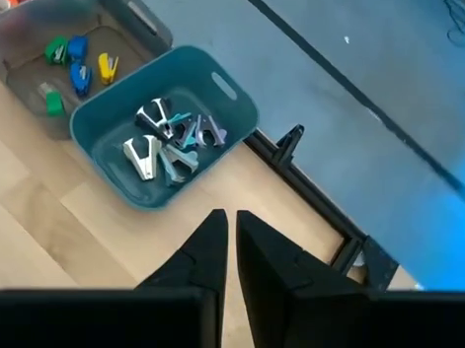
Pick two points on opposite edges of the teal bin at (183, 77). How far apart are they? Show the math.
Actual span ≈ 15.4 cm
Edges: (125, 78), (205, 172)
Span in the image = √((205 − 125)² + (172 − 78)²) = 123 px
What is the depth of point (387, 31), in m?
2.031
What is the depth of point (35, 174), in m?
0.387
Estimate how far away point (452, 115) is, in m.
1.928
